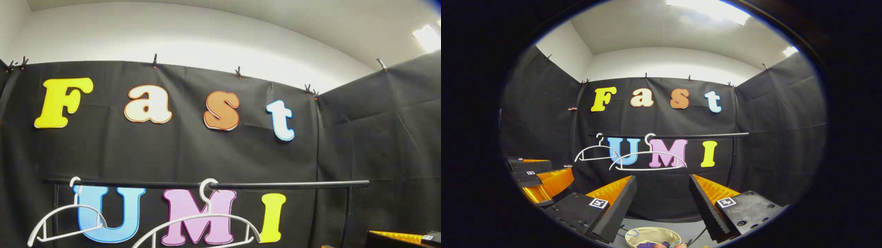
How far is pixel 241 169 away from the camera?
43.93 inches

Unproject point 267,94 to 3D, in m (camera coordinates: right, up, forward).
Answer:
(0.291, 0.212, 1.360)

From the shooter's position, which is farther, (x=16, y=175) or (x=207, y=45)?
(x=207, y=45)

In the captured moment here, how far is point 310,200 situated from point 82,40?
2.13 m

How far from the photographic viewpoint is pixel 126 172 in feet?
3.02

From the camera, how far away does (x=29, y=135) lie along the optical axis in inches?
31.29

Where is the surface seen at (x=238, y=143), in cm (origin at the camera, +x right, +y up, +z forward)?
(9.9, -11.3, 117.4)

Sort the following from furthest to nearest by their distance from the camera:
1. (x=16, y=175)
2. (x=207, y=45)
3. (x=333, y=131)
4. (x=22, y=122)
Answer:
(x=207, y=45), (x=333, y=131), (x=22, y=122), (x=16, y=175)

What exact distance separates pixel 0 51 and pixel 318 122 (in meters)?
2.58

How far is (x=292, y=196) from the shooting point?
3.718 ft

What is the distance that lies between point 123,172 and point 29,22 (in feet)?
7.01

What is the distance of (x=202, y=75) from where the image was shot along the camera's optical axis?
4.179ft

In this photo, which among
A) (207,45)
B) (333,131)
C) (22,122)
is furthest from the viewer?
(207,45)

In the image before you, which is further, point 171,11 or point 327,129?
point 171,11

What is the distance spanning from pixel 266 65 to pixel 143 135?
131.4cm

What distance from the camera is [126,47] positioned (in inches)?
63.44

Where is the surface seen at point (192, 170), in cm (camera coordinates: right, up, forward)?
(-12.9, -25.1, 103.2)

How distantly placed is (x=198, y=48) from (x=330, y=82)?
1.35m

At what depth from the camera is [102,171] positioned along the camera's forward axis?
0.88 metres

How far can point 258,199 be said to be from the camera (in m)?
1.06

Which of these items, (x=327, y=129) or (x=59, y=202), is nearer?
(x=59, y=202)

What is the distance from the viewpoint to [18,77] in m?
0.86

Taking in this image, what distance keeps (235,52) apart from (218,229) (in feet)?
5.15
